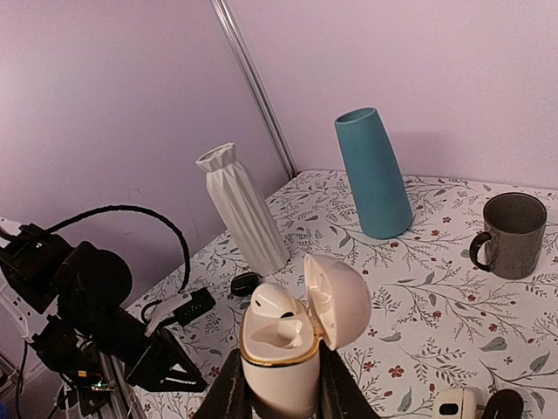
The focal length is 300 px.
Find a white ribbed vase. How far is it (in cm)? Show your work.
Position in the image: (239, 201)
Edge pixels: (223, 221), (264, 200)
Size in the image = √((264 − 223)² + (221 − 200)²) = 46 px
Actual size ≈ 7.8 cm
Depth = focal length × actual size / size in the image = 300 × 7.8 / 46 = 50.9 cm
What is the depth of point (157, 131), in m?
0.693
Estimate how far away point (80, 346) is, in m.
0.511
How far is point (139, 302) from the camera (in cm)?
62.4
